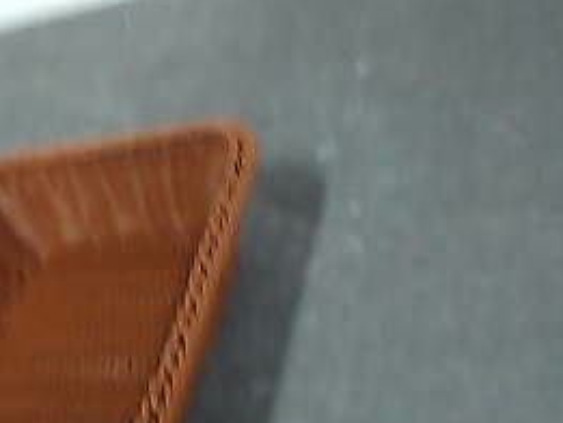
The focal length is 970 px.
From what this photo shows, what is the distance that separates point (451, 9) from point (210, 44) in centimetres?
17.4

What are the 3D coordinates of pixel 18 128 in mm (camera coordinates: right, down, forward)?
(-195, -62, 714)

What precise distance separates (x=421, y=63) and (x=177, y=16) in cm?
23.3

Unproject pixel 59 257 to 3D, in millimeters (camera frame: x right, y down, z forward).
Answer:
(-132, 27, 571)

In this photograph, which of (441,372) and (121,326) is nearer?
(441,372)

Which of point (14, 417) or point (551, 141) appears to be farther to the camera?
point (551, 141)

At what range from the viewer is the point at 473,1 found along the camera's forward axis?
0.651m

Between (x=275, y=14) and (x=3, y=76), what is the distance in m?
0.231

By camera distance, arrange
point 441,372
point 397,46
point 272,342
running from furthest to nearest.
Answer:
point 397,46 > point 272,342 > point 441,372

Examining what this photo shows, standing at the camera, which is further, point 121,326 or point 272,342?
point 121,326

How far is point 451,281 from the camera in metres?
0.473

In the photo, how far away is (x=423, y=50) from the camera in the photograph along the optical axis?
24.71 inches

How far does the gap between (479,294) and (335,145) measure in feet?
0.511

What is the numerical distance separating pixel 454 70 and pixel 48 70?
0.332 m

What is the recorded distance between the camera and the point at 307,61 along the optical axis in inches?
26.04

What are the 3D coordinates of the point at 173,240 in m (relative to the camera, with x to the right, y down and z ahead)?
(-0.061, 0.016, 0.548)

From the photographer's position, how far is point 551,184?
504mm

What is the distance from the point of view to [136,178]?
1.773 feet

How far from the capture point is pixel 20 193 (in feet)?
1.845

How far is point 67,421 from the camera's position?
1.534 feet

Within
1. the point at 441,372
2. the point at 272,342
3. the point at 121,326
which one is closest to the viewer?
the point at 441,372

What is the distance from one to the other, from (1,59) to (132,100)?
184 millimetres

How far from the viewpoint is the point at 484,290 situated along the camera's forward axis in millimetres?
463
